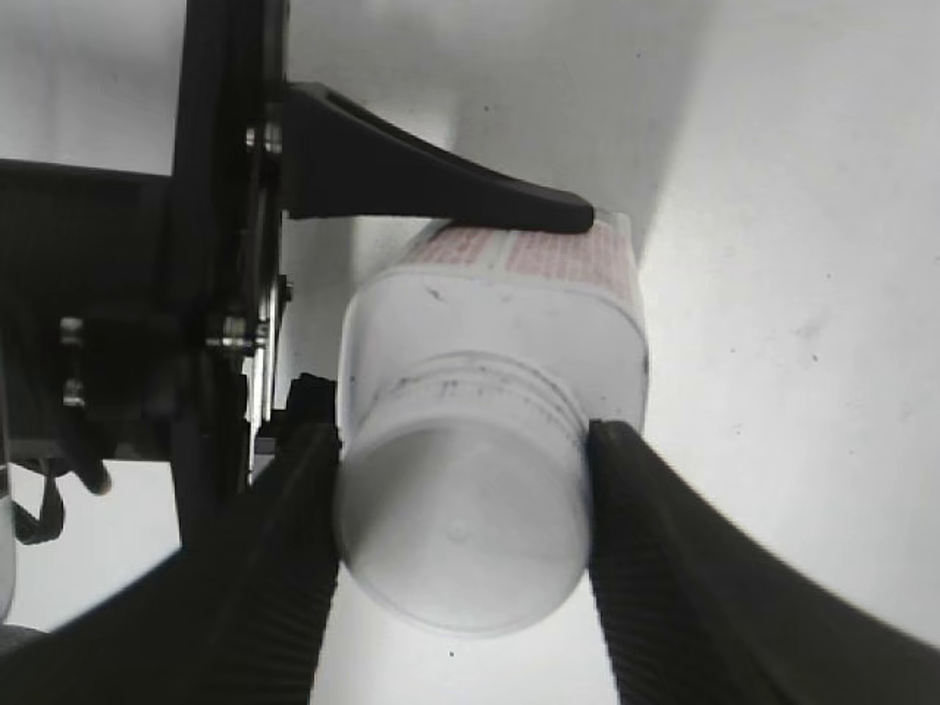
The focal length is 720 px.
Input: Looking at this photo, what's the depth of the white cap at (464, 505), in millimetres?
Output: 101 mm
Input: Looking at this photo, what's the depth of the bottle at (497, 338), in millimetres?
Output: 119 mm
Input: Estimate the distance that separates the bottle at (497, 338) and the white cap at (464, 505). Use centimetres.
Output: 3.0 cm
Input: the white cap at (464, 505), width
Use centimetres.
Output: 3.6 cm
